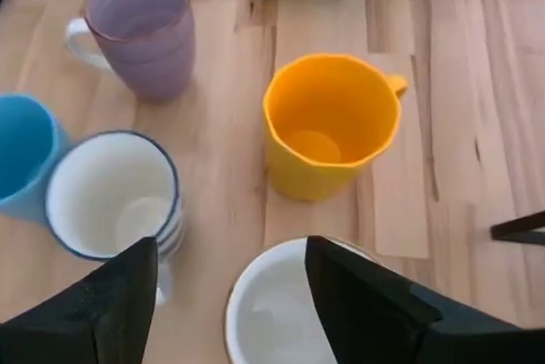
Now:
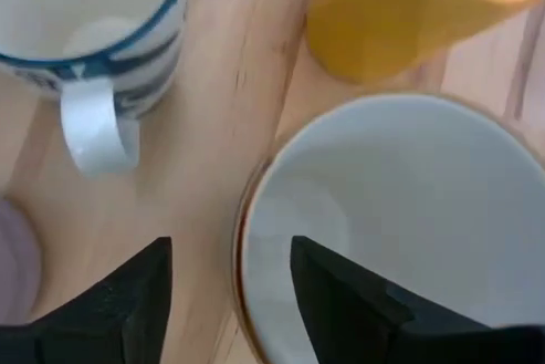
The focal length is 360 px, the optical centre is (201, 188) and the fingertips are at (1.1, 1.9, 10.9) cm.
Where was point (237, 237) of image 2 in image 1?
[223, 316]
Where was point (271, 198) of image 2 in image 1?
[267, 297]
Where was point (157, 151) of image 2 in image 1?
[185, 276]
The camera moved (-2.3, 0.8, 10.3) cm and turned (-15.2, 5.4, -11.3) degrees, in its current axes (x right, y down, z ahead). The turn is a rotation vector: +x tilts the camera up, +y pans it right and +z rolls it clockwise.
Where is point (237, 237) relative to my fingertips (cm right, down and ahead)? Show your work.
Same point in image 1: (223, 316)
Lens distortion: small
Corrected for the turn = (223, 316) rotated by (15.2, -5.4, 11.3) degrees = (174, 215)
Parallax in x = 174 − 237 = -63 px
Pixels from centre = 174 − 201 = -27 px
Depth = (focal length × move right − pixels from centre × move ahead) / parallax = (360 × (-2.3) − (-27) × 10.3) / (-63) = (-828 − (-278.1)) / (-63) = -549.9 / (-63) = 8.7 cm
Right of the camera = (x − centre x) × depth / focal length = (237 − 201) × 8.7 / 360 = 0.9 cm
Down from the camera = (y − centre y) × depth / focal length = (237 − 188) × 8.7 / 360 = 1.2 cm
Offset = (right, down, depth) − fingertips = (0.9, 1.2, 8.7) − (1.1, 1.9, 10.9) = (-0.2, -0.7, -2.2) cm
If I closed now, would that point be between the fingertips? maybe
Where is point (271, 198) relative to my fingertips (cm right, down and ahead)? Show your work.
Same point in image 1: (267, 297)
Lens distortion: small
Corrected for the turn = (267, 297) rotated by (15.2, -5.4, 11.3) degrees = (218, 205)
Parallax in x = 218 − 271 = -53 px
Pixels from centre = 218 − 201 = 17 px
Depth = (focal length × move right − pixels from centre × move ahead) / parallax = (360 × (-2.3) − 17 × 10.3) / (-53) = (-828 − 175.1) / (-53) = -1003.1 / (-53) = 18.9 cm
Right of the camera = (x − centre x) × depth / focal length = (271 − 201) × 18.9 / 360 = 3.7 cm
Down from the camera = (y − centre y) × depth / focal length = (198 − 188) × 18.9 / 360 = 0.5 cm
Offset = (right, down, depth) − fingertips = (3.7, 0.5, 18.9) − (1.1, 1.9, 10.9) = (2.6, -1.4, 8.0) cm
If I closed now, would that point be between the fingertips? no
